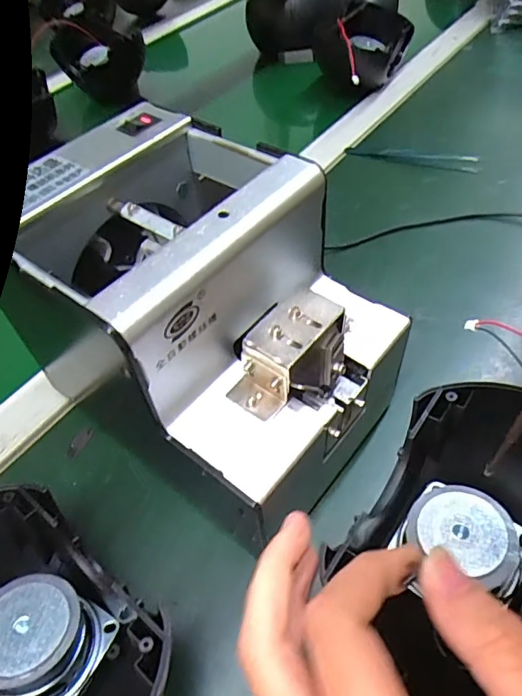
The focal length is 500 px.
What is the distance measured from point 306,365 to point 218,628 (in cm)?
13.2

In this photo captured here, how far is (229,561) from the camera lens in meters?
0.252

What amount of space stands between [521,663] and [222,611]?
144mm

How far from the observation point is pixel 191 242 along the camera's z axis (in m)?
0.196

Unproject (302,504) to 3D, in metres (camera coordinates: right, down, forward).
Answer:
(0.023, 0.087, 0.278)

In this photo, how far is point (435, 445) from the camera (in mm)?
258

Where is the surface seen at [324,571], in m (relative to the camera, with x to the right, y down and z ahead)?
(0.025, 0.087, 0.194)

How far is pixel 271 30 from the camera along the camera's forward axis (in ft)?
2.175

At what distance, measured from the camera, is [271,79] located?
0.712 metres

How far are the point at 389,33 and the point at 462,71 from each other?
102mm

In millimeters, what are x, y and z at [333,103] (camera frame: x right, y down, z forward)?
(93, -312, 639)

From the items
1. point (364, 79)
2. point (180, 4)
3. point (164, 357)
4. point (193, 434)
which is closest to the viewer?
point (164, 357)

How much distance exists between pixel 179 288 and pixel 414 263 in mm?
263

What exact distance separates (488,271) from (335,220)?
0.131 metres

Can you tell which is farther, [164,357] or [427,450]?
[427,450]

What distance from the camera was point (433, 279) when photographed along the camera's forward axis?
0.383 meters

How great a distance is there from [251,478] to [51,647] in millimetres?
101

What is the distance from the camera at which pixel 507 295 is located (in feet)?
1.196

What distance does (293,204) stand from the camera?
0.217 metres

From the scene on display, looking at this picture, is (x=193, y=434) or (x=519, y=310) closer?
(x=193, y=434)

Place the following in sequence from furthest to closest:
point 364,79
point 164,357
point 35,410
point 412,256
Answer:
point 364,79 → point 412,256 → point 35,410 → point 164,357

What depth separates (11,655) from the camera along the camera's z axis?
192mm

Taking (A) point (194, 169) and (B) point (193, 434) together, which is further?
(A) point (194, 169)
